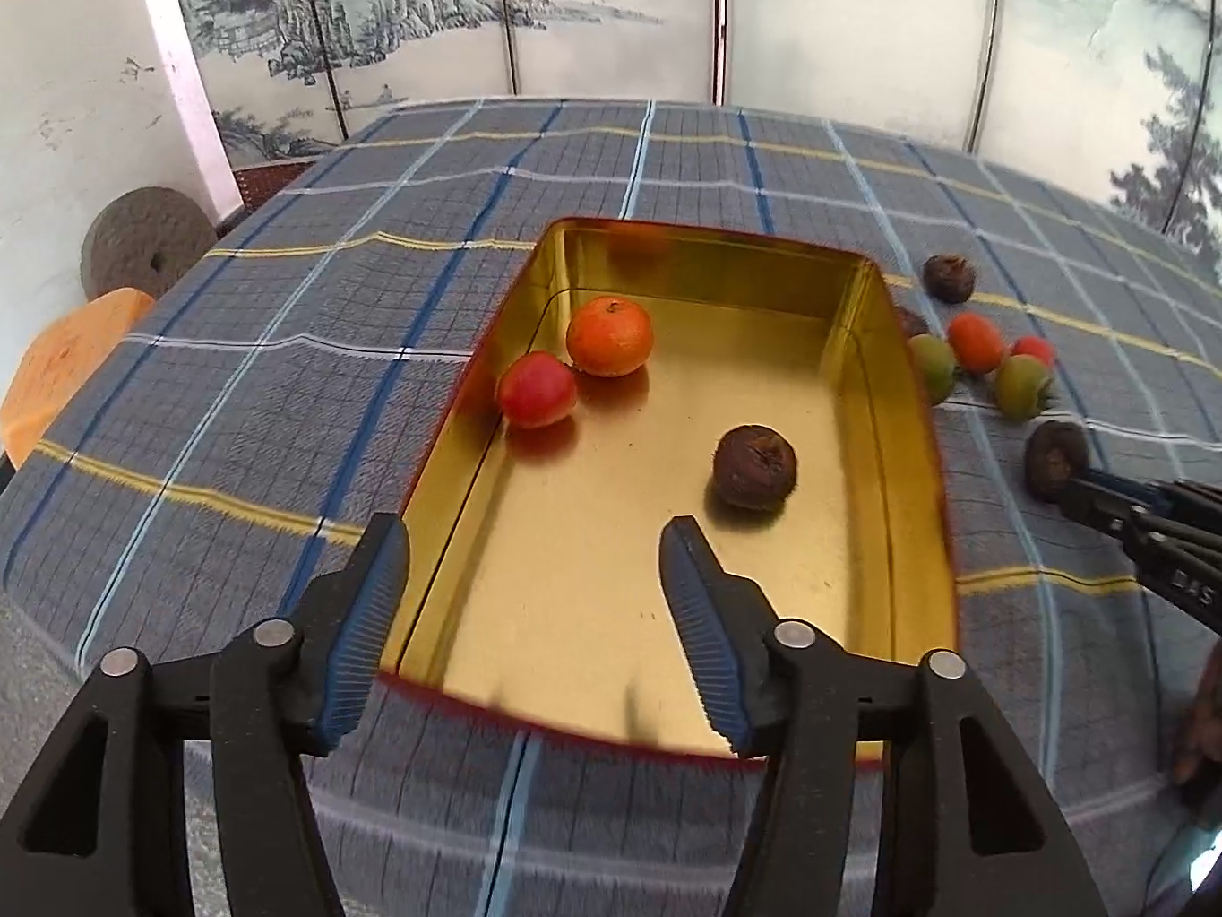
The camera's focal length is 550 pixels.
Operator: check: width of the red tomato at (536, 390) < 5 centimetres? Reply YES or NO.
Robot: YES
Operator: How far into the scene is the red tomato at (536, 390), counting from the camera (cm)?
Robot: 22.9 centimetres from the camera.
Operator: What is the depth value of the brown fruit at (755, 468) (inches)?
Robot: 7.7 inches from the camera.
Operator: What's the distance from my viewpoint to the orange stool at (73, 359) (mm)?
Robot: It's 619 millimetres away.
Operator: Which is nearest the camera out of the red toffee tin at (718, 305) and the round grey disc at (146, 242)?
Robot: The red toffee tin is closer to the camera.
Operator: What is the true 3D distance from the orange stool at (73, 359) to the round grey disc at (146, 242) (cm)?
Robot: Roughly 82.7 centimetres in a straight line.
